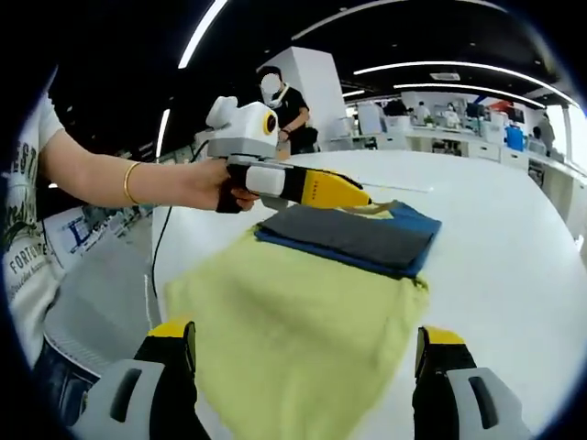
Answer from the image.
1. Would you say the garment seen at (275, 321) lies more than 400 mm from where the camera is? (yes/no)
No.
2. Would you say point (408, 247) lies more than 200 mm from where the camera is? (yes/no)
Yes.
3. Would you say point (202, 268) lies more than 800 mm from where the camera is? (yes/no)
No.
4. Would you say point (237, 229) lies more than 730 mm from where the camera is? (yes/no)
No.
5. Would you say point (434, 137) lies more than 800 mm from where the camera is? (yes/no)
Yes.
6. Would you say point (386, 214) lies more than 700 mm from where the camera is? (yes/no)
No.
